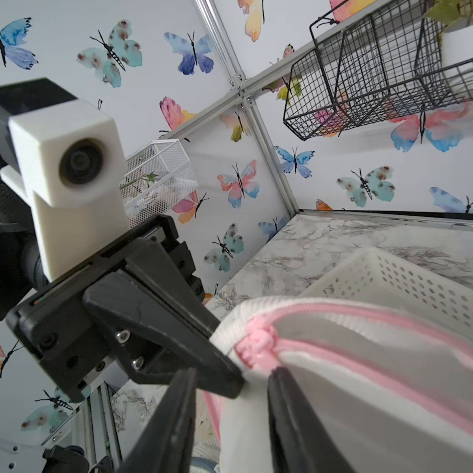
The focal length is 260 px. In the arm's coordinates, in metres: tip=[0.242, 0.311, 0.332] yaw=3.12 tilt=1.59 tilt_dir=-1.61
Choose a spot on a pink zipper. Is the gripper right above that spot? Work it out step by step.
Pink zipper: at (257, 339)
Going straight down, the gripper lands at: (249, 416)
Offset right in the picture ≈ 0.016 m
Offset up in the picture ≈ 0.010 m
Picture right, in the arm's axes = (cos(yaw), sin(yaw)) = (cos(3.12), sin(3.12)) = (-1.000, 0.022)
Picture up, in the arm's axes = (-sin(yaw), cos(yaw)) = (-0.022, -1.000)
Move = offset right * picture right + offset up * picture up = 0.016 * (-1.000, 0.022) + 0.010 * (-0.022, -1.000) = (-0.016, -0.010) m
New position = tip + move = (0.242, 0.311) + (-0.016, -0.010) = (0.226, 0.301) m
Distance to move = sqrt((-0.016)^2 + (-0.010)^2) = 0.019 m
Lined up (within 0.02 m)? 0.019 < 0.02, so yes
